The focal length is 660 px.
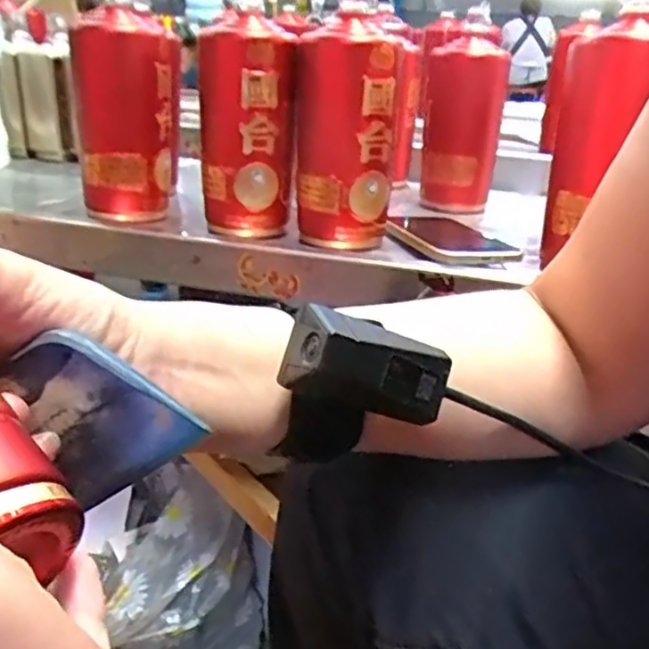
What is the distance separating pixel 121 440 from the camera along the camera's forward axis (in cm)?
22.8

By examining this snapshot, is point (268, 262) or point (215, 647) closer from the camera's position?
point (268, 262)

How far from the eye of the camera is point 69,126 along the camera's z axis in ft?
2.891

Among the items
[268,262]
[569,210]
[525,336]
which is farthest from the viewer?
[268,262]

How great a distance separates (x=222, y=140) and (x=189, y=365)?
13.15 inches

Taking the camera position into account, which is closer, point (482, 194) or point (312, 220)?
point (312, 220)

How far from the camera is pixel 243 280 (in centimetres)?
53.8

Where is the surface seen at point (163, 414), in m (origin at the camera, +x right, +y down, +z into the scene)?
(-0.053, 0.030, 0.219)

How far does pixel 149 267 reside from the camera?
536mm

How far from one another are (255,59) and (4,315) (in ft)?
1.236

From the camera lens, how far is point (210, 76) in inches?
20.89

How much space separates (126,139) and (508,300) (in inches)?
17.49

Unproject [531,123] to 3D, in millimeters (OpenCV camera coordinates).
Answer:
(410, -398, 1300)

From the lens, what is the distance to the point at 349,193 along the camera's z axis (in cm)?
52.6

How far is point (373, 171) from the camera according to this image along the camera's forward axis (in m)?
0.533

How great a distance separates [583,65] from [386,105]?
0.147 m

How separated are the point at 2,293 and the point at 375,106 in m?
0.378

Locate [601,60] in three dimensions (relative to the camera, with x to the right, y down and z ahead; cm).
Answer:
(19.2, -18.3, 45.4)

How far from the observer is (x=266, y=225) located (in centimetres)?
57.8

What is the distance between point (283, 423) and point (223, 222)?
34.0 centimetres

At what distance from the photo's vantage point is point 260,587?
3.073 feet

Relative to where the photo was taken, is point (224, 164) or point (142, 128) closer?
point (224, 164)

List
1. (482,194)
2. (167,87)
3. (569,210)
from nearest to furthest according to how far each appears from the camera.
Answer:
(569,210), (167,87), (482,194)
